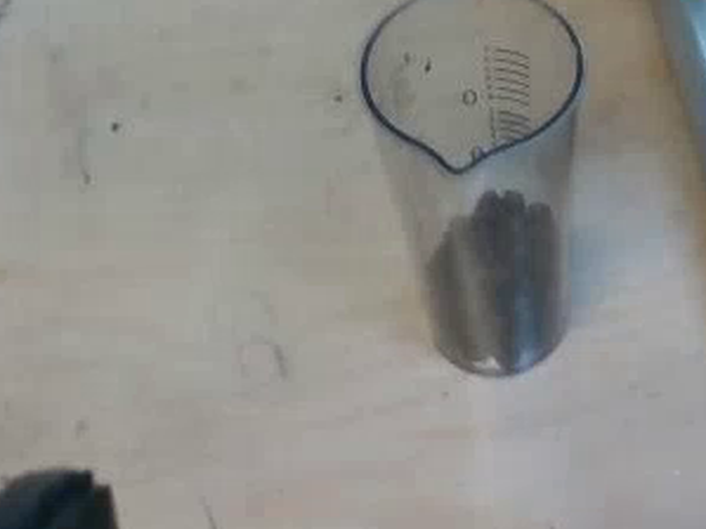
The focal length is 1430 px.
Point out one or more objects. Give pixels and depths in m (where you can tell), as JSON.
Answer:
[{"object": "table", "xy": [20, 183], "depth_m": 0.468}, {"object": "glass", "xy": [475, 183]}]

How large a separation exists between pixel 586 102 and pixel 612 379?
101mm

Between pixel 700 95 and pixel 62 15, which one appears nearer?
pixel 700 95

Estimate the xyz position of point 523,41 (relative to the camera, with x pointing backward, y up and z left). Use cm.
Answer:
(-34.4, 5.4, -4.1)

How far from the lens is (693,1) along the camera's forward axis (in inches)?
16.08

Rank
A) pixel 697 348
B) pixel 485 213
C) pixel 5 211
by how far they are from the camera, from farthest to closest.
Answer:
1. pixel 5 211
2. pixel 697 348
3. pixel 485 213

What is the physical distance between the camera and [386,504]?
39.2cm

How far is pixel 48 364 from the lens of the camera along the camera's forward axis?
16.95 inches

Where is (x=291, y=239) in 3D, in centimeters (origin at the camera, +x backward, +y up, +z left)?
(-44.3, 0.8, 1.9)

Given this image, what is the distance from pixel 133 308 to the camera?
1.434 feet

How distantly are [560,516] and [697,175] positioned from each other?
0.120 meters

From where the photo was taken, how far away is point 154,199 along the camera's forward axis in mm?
458

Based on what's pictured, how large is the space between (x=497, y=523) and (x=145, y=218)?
15.0 centimetres

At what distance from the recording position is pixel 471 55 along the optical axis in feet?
1.164

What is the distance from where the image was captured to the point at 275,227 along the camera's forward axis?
446 millimetres

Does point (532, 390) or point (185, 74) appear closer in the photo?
point (532, 390)

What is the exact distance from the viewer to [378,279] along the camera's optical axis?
16.96 inches

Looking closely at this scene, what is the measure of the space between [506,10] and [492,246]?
0.057m
